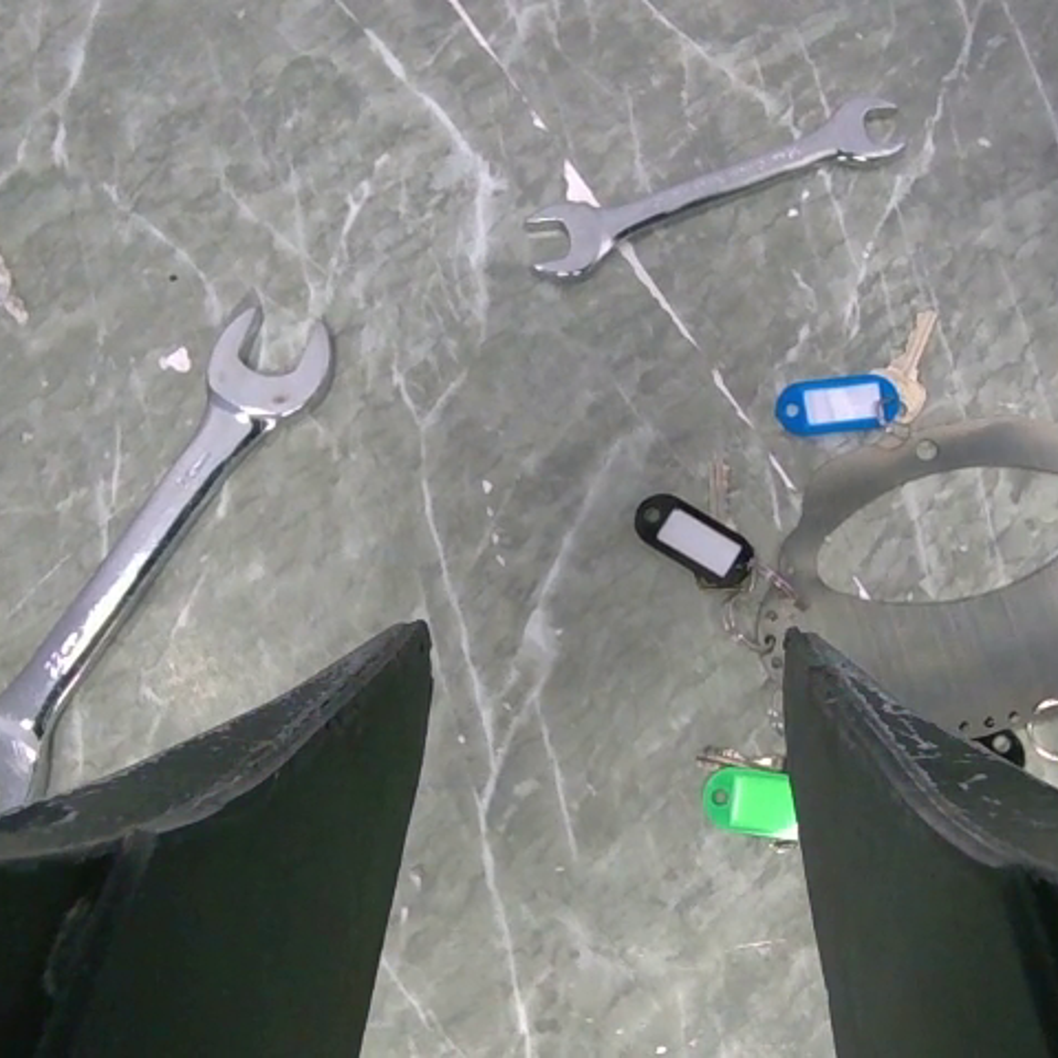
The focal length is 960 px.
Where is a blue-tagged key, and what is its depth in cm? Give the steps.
Position in the image: (838, 402)
Endpoints: (774, 411), (901, 398)
Size in pixels = sqrt((901 - 774)**2 + (411 - 398)**2) = 128 px
True size ~ 5.1 cm
Depth = focal length * true size / size in pixels = 960 * 5.1 / 128 = 38.2 cm
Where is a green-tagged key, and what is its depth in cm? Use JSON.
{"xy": [748, 799], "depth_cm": 33.9}
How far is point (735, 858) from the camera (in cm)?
33.7
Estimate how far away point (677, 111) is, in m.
0.414
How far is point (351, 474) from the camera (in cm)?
36.8
